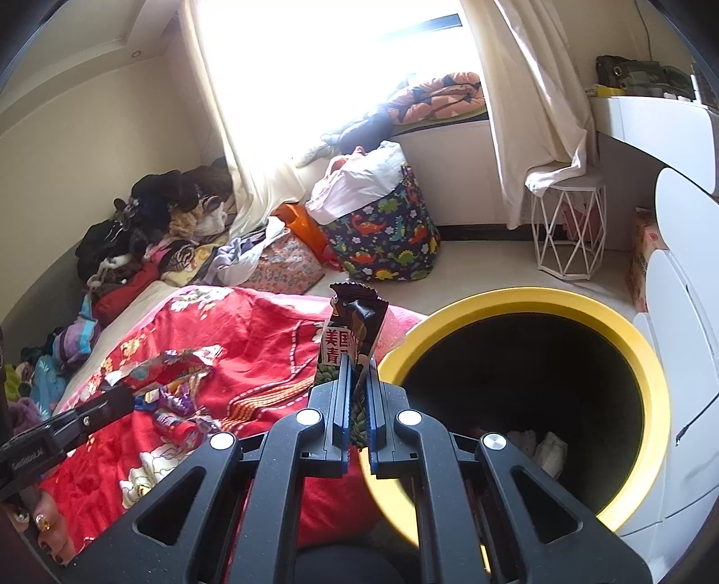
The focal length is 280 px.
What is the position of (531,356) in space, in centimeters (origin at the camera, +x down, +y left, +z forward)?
(7.2, -20.2, 26.9)

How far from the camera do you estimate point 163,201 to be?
1388 millimetres

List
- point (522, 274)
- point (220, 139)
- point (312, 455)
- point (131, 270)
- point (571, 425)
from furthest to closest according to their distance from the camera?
point (220, 139)
point (131, 270)
point (522, 274)
point (571, 425)
point (312, 455)

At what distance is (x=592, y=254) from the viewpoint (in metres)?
0.84

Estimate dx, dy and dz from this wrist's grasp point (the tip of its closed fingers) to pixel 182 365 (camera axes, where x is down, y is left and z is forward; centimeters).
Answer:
(0.6, 10.6, 0.8)

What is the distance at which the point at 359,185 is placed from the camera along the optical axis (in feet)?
3.46

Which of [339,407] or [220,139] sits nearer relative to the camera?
[339,407]

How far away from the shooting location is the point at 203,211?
153.7 cm

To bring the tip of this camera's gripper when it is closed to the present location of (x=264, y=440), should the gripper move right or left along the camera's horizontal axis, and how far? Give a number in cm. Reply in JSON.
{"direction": "left", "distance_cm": 2.9}

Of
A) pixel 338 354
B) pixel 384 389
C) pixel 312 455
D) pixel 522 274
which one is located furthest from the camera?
pixel 522 274

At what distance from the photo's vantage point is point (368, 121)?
4.005ft

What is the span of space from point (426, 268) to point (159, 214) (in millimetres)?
1652

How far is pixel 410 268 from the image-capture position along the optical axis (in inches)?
49.58

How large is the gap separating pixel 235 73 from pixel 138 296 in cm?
158.4

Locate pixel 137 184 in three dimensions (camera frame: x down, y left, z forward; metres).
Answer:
(-0.773, 1.547, 1.352)

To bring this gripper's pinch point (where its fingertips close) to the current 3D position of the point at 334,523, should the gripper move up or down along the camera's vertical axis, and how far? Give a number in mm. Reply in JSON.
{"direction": "down", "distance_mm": 168}

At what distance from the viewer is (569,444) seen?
9.33 inches

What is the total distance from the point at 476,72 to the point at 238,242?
1560mm

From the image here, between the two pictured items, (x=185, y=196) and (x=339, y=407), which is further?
(x=185, y=196)

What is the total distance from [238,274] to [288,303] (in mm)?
1061

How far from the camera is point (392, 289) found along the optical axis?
1322 millimetres

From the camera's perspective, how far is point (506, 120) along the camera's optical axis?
0.81 metres

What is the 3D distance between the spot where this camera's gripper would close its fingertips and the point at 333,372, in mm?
13

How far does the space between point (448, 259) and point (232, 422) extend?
128.4cm

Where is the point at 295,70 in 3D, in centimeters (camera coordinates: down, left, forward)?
(-160.7, 44.5, 144.5)

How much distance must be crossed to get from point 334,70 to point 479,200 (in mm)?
1241

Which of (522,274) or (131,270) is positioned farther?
(131,270)
